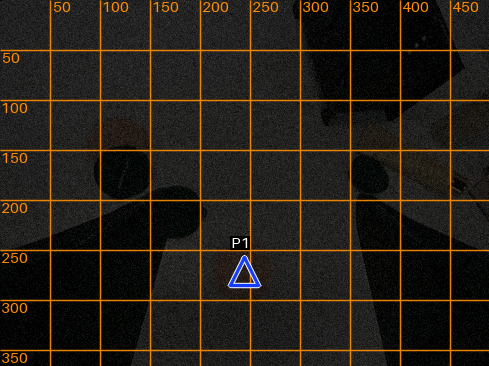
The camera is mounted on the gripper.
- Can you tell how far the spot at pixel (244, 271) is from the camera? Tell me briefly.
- Approximately 34.0 cm.
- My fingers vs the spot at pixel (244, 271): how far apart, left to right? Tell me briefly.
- For the spot at pixel (244, 271): 2.6 cm left.
